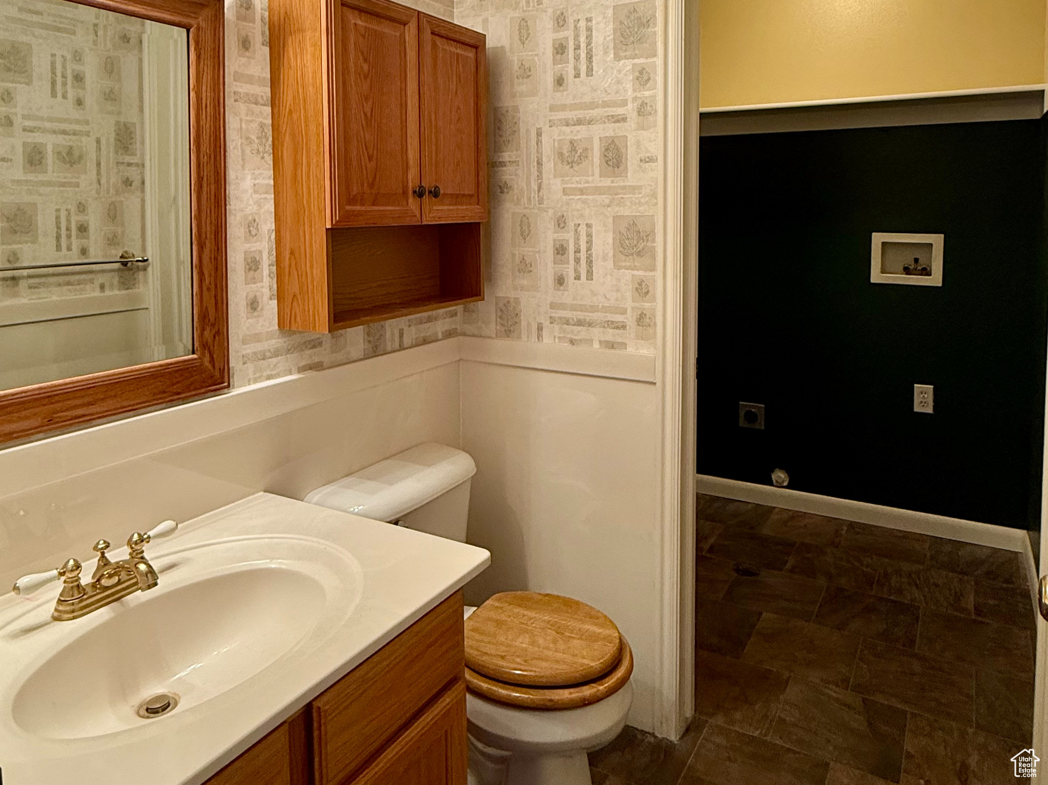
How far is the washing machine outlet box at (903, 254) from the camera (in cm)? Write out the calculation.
Endpoints: (871, 259), (942, 259)
True span: about 28.4 cm
Span in pixels = 942 - 871 = 71 px
Focal length: about 880 px
Depth = focal length * true span / span in pixels = 880 * 28.4 / 71 = 352.0 cm
